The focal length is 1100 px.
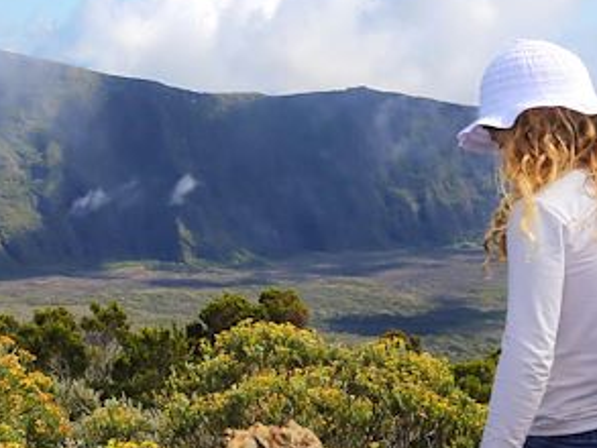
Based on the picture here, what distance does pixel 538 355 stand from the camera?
3.11 metres

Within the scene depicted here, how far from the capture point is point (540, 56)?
333cm

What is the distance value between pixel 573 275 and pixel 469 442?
455 cm

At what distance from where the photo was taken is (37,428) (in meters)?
8.09

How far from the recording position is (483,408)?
8.18m

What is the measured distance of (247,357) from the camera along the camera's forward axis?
10.2 m

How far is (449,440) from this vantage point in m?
8.08

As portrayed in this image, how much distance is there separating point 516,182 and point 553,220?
0.15m

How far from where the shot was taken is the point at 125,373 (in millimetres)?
17457

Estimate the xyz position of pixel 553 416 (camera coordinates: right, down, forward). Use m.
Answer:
(0.70, 0.55, 3.35)

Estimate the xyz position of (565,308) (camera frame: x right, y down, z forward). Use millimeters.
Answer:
(723, 241, 3319)

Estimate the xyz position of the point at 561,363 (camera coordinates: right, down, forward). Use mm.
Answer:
(718, 398, 3337)

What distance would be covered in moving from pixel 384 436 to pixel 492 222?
4797 mm

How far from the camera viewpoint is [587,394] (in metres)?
3.34

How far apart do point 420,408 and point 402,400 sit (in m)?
0.13

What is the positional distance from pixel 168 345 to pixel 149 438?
31.1 feet

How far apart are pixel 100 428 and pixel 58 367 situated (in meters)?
10.5

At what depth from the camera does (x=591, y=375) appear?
3336 mm
